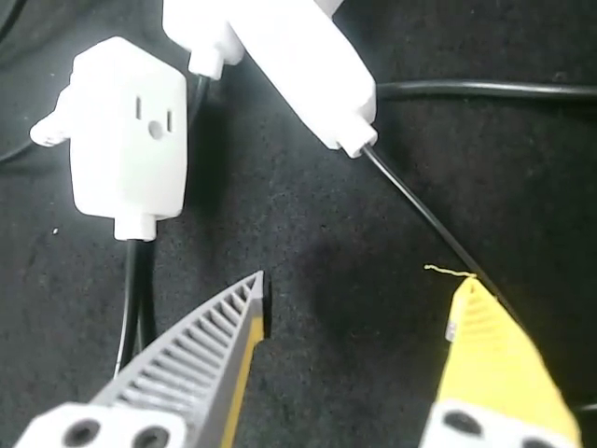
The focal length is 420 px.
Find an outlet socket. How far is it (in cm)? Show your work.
Position in the image: (131, 131)
Edge pixels: (80, 211), (170, 66)
Apparent size = sqrt((170 - 80)^2 + (211 - 66)^2) = 171 px
True size ≈ 5.2 cm
Distance = focal length * true size / apparent size = 420 * 5.2 / 171 = 12.8 cm
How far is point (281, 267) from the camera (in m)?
0.139
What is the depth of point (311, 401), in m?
0.133
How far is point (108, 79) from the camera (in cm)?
11.9
